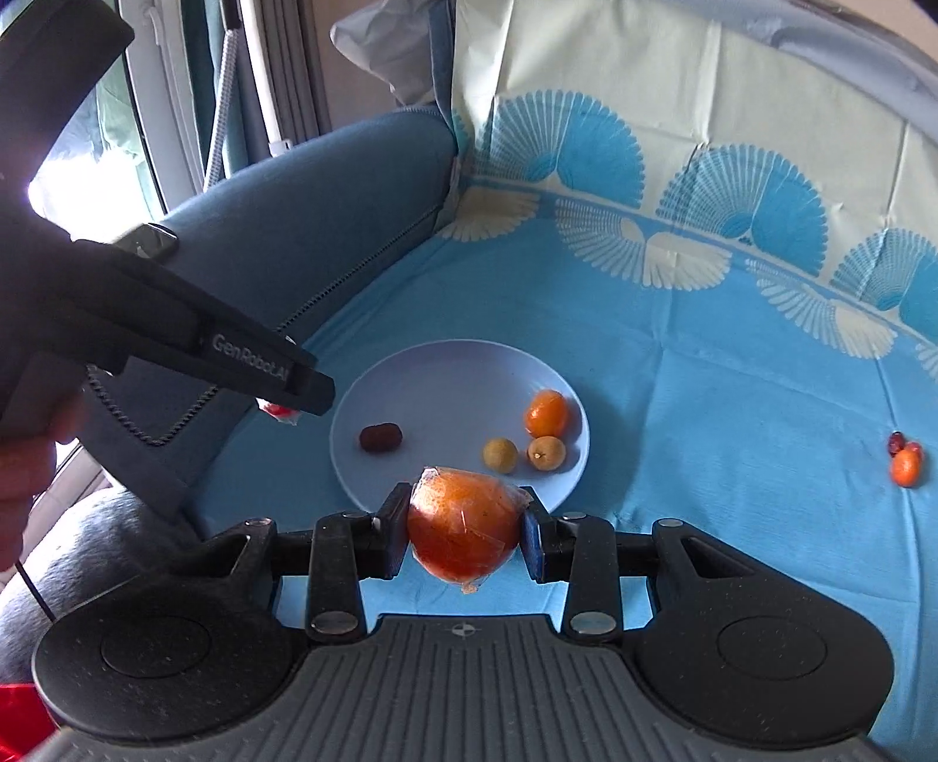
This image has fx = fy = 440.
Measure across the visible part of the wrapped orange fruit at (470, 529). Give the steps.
Real size ≈ 3.2 cm
Edge pixels: (410, 498), (512, 552)
Size in pixels = sqrt((512 - 410)^2 + (552 - 498)^2) = 115 px
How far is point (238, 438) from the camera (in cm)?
33.7
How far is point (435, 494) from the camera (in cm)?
11.8
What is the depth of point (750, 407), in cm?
35.4
